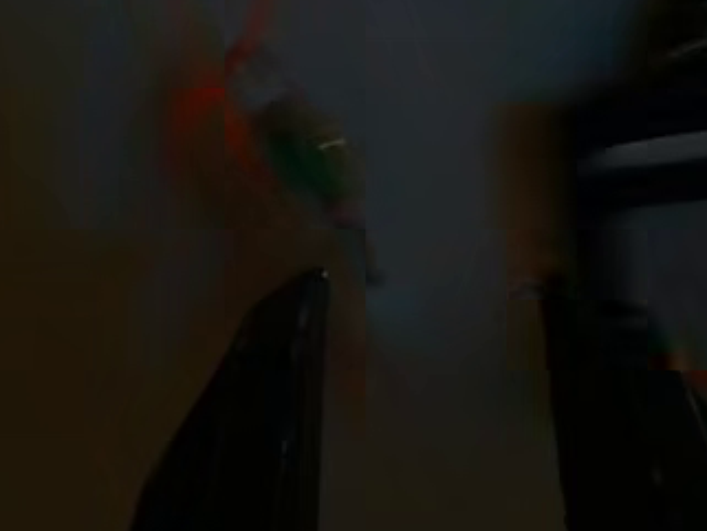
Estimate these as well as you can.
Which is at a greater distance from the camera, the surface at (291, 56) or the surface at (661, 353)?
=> The surface at (291, 56) is further away.
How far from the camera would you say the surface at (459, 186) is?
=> I'd say 0.169 meters.
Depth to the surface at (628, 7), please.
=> Maybe 0.145 meters.
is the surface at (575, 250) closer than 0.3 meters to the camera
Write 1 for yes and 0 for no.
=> 1
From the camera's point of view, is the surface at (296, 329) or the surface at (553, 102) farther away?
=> The surface at (553, 102) is the more distant one.
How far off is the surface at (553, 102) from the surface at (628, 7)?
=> Approximately 0.021 meters.
